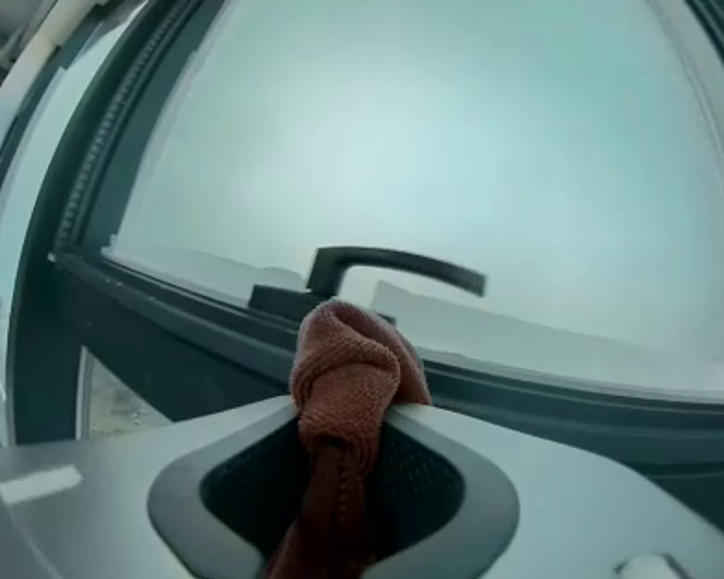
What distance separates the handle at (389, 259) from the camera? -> It's 0.188 meters away.
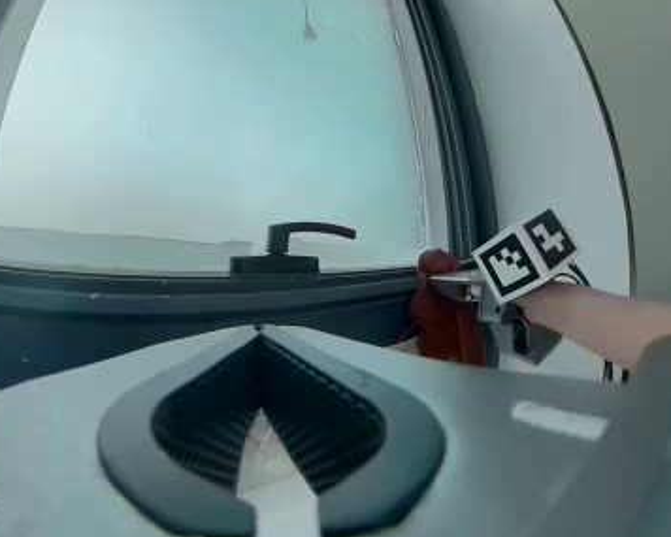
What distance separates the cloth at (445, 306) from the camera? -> It's 0.440 meters away.
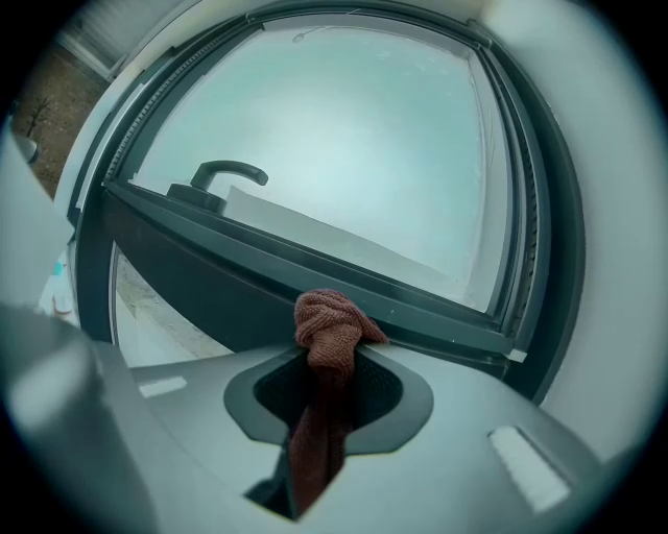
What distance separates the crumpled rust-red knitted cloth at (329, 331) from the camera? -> It's 0.085 meters away.
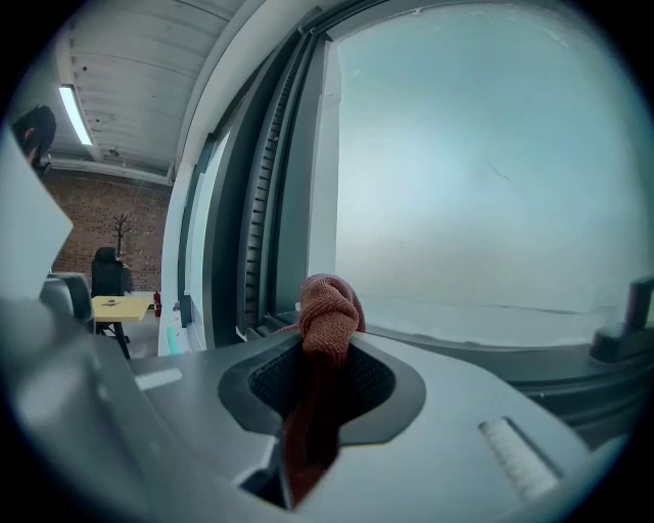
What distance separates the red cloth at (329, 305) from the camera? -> It's 0.088 meters away.
